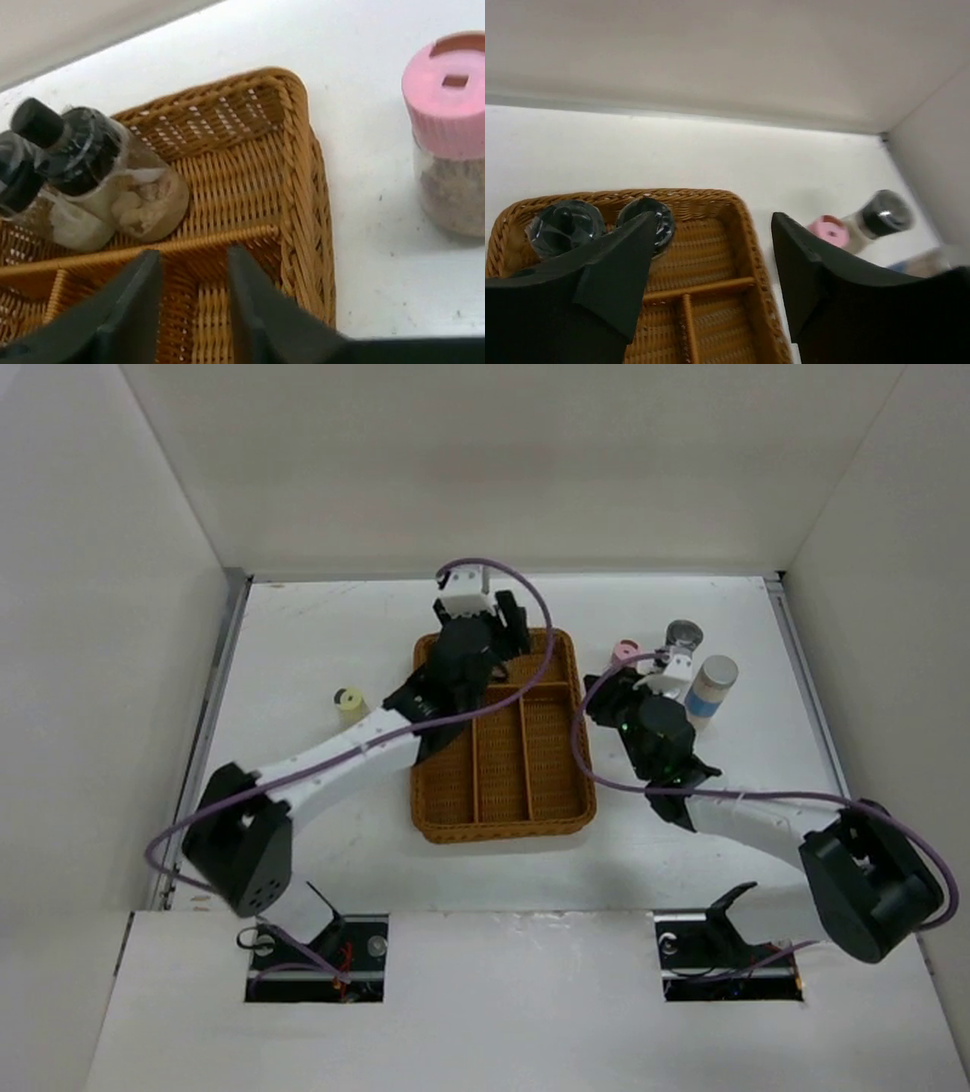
How far left or right should I steer the arm to line up with the pink-capped bottle seen at (x=467, y=137) in cm?
Answer: 11.5 cm right or so.
Give the along-axis distance from the fingertip plane to the pink-capped bottle seen at (x=467, y=137). Measure in cm.
Answer: About 6.6 cm.
